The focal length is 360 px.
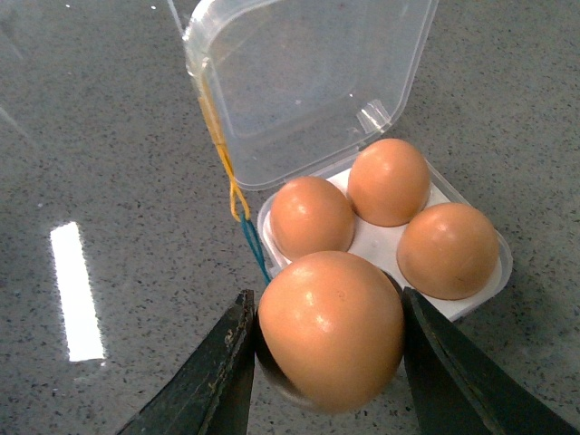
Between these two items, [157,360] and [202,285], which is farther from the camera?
[202,285]

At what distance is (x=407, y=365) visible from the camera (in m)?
0.089

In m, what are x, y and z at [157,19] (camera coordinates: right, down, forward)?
(-0.148, -0.224, 0.396)

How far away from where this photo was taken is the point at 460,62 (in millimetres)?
303

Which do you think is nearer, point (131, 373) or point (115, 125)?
point (131, 373)

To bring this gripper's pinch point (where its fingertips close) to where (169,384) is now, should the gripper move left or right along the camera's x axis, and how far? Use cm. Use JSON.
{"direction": "left", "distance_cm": 3.0}

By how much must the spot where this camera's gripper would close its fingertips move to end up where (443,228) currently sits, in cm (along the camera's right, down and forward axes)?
(5.7, -1.9, 5.3)

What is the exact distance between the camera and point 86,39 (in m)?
0.386

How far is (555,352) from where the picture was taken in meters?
0.175

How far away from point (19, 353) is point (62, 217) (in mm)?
92

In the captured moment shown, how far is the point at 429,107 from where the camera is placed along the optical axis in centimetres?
27.8

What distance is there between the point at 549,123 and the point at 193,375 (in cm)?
29.3

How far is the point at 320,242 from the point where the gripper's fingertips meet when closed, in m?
0.069

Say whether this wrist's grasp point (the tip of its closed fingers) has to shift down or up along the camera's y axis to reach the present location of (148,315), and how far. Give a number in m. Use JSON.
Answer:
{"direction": "down", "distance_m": 0.031}

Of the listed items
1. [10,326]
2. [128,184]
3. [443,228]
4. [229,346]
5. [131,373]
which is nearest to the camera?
[229,346]

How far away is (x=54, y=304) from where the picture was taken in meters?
0.214

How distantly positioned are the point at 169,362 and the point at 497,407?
16.8 centimetres

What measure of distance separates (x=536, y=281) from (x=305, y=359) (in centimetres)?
17.3

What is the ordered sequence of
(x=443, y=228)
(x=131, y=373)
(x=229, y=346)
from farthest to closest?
(x=131, y=373), (x=443, y=228), (x=229, y=346)

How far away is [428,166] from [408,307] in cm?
11.9

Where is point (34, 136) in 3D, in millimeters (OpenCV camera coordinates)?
(-216, -72, 301)

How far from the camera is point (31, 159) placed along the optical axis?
0.936ft

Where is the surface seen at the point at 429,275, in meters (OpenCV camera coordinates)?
(0.061, 0.023, 0.157)

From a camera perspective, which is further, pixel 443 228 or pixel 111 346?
pixel 111 346

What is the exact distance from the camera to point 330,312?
0.271 feet

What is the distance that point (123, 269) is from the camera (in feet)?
0.730

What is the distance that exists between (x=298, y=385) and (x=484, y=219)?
0.380ft
